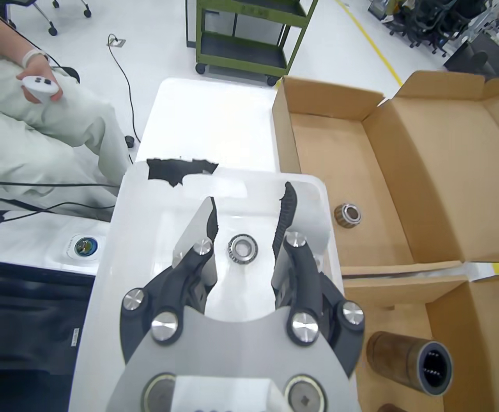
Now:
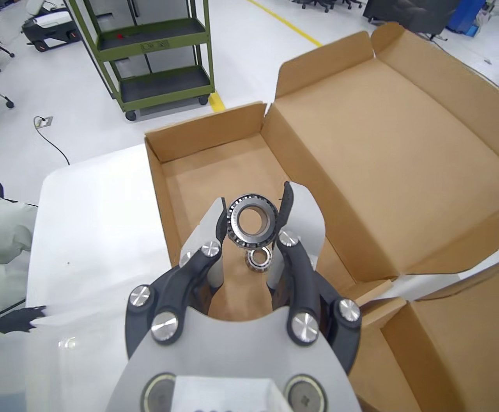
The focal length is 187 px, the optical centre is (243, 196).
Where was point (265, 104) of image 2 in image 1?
[383, 97]
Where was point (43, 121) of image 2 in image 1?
[115, 40]
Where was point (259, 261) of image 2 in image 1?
[347, 219]
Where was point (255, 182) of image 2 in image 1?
[351, 159]
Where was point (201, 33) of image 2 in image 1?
[301, 17]
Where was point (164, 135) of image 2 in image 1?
[295, 86]
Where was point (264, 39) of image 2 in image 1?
[345, 47]
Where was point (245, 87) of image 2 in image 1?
hidden
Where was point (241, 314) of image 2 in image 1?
hidden
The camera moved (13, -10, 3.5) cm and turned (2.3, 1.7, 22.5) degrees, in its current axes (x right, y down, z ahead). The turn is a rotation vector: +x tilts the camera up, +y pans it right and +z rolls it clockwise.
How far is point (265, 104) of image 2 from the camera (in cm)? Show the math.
Match in image 1: (383, 97)
Lens distortion: too large to triangulate
Depth ≈ 31.6 cm
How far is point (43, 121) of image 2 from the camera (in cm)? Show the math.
Match in image 1: (115, 40)
Lens distortion: too large to triangulate
Depth ≈ 130.6 cm
